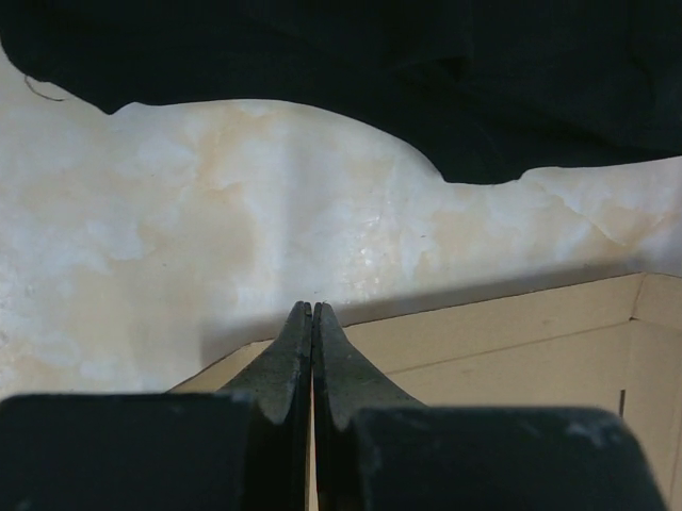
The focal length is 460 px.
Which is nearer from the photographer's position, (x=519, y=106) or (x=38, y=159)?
(x=38, y=159)

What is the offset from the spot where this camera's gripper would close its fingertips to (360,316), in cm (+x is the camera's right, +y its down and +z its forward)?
(1.7, 0.7, 5.3)

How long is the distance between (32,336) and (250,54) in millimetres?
130

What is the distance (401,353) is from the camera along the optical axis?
0.681ft

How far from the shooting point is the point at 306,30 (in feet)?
0.495

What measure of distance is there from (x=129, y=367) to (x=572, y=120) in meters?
0.206

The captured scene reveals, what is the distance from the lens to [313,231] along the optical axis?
0.189 meters

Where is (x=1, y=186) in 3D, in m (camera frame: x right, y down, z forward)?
(-0.118, -0.024, 0.151)

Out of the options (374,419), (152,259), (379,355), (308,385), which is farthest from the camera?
(379,355)

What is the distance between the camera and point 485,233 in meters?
0.214

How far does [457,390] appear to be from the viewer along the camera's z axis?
0.222m

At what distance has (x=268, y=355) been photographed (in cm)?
9.9

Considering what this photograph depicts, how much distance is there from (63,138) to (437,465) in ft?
0.558

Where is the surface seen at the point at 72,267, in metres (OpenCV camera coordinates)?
(-0.099, 0.005, 0.163)

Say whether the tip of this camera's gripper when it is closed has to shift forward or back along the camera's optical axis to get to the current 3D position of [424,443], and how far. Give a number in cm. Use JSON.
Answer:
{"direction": "back", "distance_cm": 11.7}

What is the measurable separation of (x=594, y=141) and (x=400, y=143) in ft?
0.285

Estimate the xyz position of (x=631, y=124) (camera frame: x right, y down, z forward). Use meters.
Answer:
(0.122, -0.055, 0.199)

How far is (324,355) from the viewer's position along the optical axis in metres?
0.098

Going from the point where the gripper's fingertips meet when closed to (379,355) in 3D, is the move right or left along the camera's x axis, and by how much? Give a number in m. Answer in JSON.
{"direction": "right", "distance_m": 0.026}

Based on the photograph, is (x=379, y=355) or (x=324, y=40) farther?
(x=379, y=355)

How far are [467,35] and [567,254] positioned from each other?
0.123 metres

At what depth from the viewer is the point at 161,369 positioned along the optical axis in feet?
0.591

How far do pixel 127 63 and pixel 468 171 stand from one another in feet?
0.438

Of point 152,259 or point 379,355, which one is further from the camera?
point 379,355

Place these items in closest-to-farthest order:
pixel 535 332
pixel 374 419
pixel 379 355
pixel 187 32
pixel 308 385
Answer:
1. pixel 374 419
2. pixel 308 385
3. pixel 187 32
4. pixel 379 355
5. pixel 535 332

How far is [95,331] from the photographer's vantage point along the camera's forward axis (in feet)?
0.557

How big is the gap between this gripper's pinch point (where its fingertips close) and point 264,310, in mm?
46
